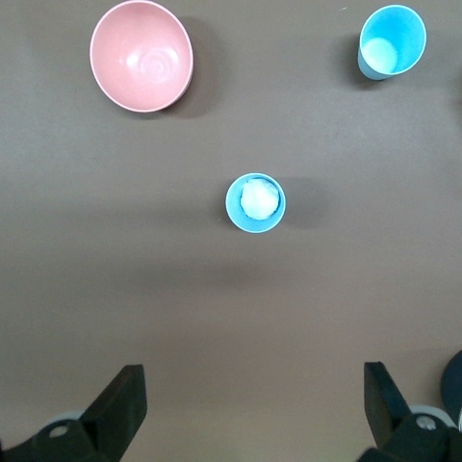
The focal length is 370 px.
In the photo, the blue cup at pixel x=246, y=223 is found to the left of the gripper.
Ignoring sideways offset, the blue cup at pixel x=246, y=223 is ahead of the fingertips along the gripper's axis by 382 mm.
